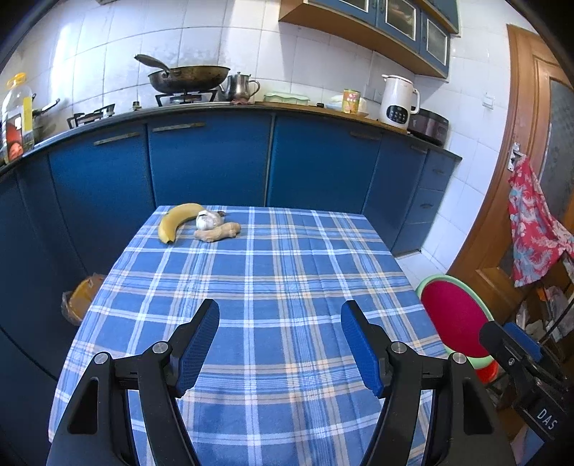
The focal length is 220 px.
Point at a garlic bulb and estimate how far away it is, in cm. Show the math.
Position in the image: (207, 219)
Edges: (195, 220), (224, 220)
Apparent span = 224 − 195 = 29 px
Actual span ≈ 5.9 cm
Depth = focal length × actual span / apparent span = 220 × 5.9 / 29 = 44.8 cm
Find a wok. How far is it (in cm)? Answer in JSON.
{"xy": [187, 77], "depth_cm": 53.0}
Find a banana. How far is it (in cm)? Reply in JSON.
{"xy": [176, 218], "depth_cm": 42.2}
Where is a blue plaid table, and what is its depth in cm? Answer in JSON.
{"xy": [272, 272], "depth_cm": 36.2}
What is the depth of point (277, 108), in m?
0.572
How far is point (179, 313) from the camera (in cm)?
27.0
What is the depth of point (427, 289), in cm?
41.5
